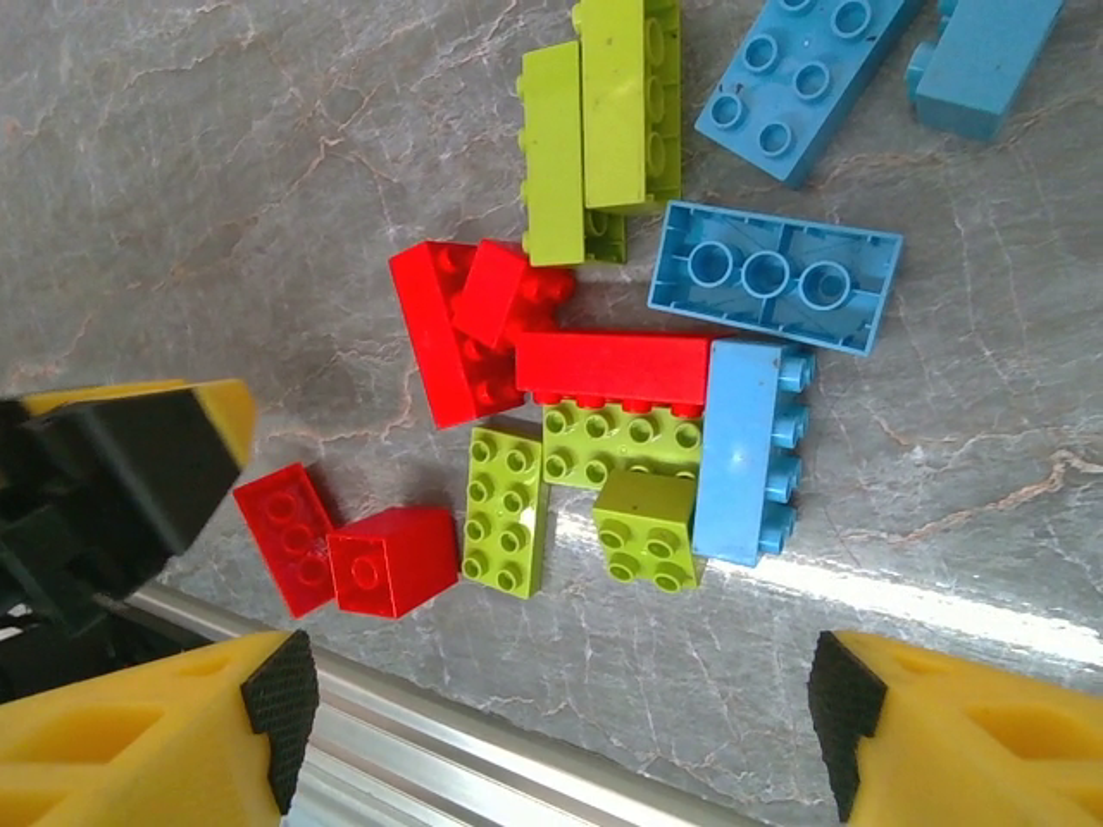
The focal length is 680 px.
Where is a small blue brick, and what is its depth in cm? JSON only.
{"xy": [755, 421], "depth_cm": 18.4}
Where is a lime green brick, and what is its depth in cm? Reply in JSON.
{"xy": [629, 35], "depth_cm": 18.5}
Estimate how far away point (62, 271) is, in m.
0.41
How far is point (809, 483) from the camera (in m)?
0.21
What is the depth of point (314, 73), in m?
0.28
